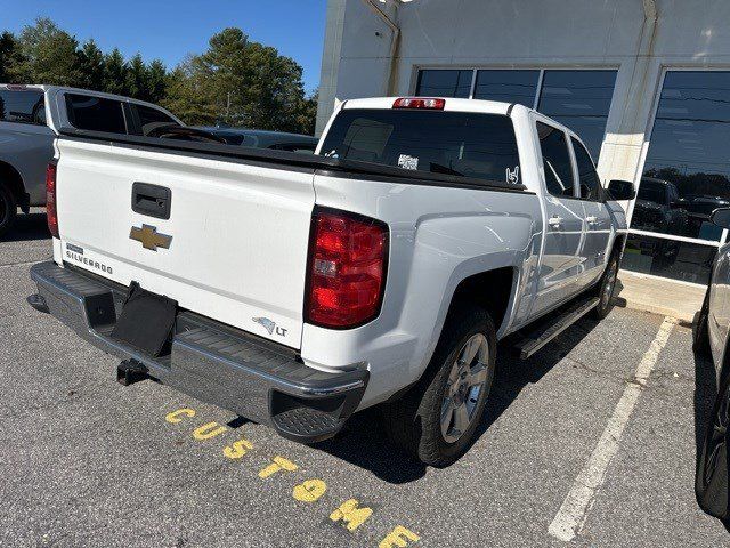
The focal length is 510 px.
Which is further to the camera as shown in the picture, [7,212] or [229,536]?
[7,212]

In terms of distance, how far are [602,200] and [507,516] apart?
3.32 metres

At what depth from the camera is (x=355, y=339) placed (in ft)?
6.19

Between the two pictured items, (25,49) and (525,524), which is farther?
(25,49)

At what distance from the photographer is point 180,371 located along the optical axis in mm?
2096

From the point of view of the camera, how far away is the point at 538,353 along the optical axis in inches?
185

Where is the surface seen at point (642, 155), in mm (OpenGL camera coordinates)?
(4499, 1912, -8203)

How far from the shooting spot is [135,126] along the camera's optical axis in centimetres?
722

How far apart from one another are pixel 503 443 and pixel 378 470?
851 mm

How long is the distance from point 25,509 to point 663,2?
977 cm

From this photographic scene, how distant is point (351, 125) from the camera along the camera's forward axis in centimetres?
383

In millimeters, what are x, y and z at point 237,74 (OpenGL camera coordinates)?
(-15947, 24957, -63500)

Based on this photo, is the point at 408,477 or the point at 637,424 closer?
the point at 408,477

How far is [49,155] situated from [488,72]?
7453 millimetres

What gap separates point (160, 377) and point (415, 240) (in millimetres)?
1267

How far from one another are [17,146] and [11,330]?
3.68m

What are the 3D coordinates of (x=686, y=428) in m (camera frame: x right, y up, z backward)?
(2.20, -1.06, -3.47)

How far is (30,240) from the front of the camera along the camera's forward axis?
22.9ft

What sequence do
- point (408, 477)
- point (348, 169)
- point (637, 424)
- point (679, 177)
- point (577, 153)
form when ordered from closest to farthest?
1. point (348, 169)
2. point (408, 477)
3. point (637, 424)
4. point (577, 153)
5. point (679, 177)

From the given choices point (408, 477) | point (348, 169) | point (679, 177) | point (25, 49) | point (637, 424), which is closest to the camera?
point (348, 169)

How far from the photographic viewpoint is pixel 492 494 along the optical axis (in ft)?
8.32

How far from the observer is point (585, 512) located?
248 cm

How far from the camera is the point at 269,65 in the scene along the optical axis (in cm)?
6588
